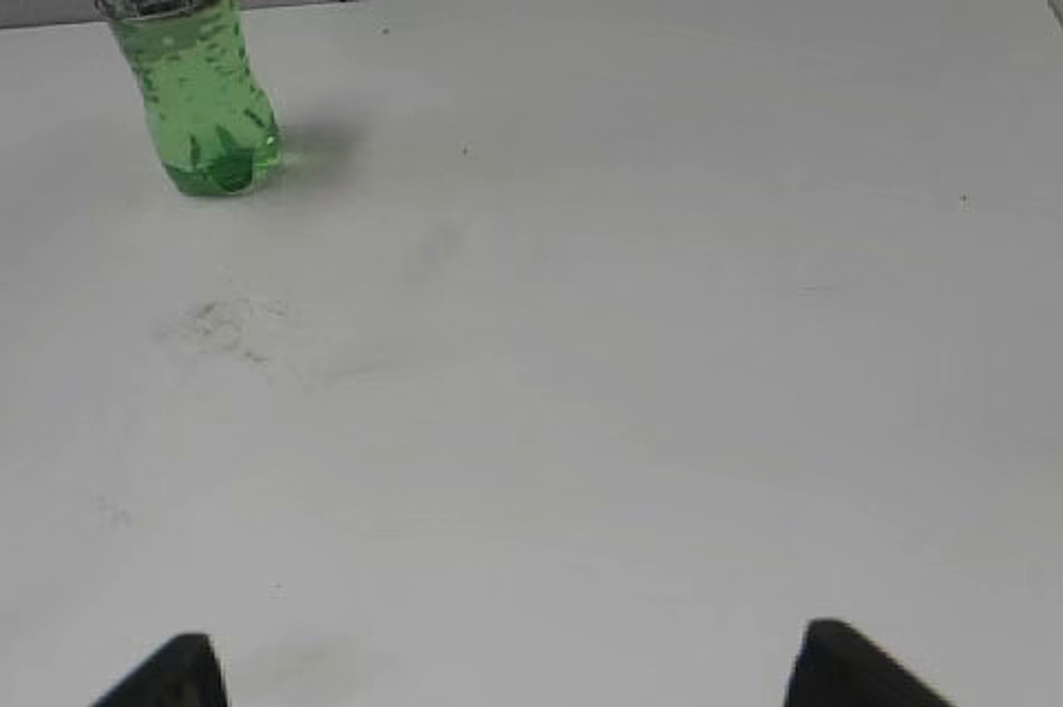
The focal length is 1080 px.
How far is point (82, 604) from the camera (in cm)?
40.3
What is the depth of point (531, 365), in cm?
45.9
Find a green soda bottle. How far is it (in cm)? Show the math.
Location: (213, 127)
Opposite edges: (144, 104), (249, 71)
Size in pixels = √((249 - 144)² + (104 - 71)²) = 110 px
Real size ≈ 5.0 cm
Distance from the camera = focal length × real size / size in pixels = 1080 × 5.0 / 110 = 49.1 cm
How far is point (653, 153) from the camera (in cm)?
53.5
